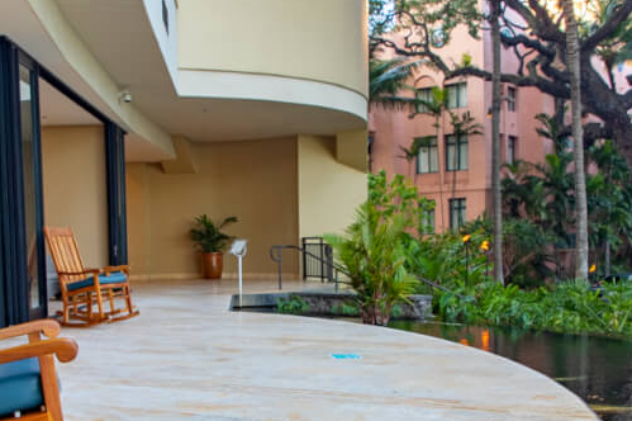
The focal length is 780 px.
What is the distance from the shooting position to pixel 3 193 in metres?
6.64

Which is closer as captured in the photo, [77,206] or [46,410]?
[46,410]

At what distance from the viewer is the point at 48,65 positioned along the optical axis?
7.60 m

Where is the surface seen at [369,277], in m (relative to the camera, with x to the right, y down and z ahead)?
(0.56, 0.72, 8.37)

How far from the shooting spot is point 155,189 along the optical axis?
53.4ft

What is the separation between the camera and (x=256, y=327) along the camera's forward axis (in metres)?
6.86

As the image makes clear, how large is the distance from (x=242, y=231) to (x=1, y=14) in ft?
34.7

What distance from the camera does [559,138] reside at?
74.3 feet

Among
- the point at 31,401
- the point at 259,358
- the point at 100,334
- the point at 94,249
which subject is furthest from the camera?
the point at 94,249

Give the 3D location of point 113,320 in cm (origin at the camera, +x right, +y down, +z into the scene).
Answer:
(-197, 106, 746)

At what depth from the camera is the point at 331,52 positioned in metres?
12.9

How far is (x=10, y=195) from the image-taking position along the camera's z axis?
6.68 metres

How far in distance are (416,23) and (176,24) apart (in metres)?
9.38

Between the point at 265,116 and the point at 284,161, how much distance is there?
101 inches

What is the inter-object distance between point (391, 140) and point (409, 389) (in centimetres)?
1978

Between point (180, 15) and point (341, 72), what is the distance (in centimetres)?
293

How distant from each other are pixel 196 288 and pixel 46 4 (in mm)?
7032

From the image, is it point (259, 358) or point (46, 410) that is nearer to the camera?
point (46, 410)

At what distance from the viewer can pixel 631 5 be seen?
1375 centimetres

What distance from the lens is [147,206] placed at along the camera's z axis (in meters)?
16.3

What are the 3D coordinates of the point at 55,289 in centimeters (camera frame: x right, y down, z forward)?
(-282, 85, 829)

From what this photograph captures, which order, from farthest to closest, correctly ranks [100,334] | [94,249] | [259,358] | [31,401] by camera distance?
[94,249] > [100,334] > [259,358] > [31,401]
